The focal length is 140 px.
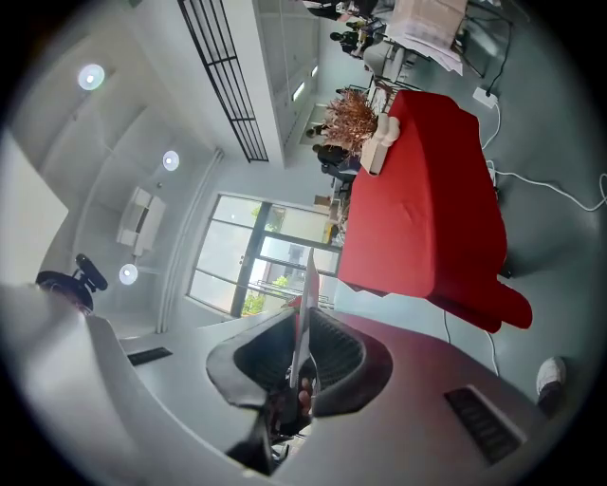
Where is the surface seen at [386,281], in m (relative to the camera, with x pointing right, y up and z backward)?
(0.217, -0.106, -0.343)

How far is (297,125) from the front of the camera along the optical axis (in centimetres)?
474.6

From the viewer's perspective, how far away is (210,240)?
4231 mm

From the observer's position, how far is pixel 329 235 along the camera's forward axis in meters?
4.024

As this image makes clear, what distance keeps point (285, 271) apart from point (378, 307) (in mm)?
2858

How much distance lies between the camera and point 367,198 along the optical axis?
2.103 ft

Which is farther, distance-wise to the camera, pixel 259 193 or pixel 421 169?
pixel 259 193

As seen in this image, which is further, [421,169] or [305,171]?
[305,171]

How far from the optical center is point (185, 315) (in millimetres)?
3507

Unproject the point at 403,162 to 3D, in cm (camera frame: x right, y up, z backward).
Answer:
(29.3, 23.3, -34.3)

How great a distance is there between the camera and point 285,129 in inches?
157.69

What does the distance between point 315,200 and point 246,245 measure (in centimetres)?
244.2

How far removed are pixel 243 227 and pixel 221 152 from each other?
9.661ft

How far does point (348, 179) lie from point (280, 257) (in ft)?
9.051

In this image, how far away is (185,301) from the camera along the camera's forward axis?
3.609 m

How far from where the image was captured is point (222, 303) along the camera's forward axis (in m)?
3.831

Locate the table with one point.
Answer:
(436,200)

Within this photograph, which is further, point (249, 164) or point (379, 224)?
point (249, 164)
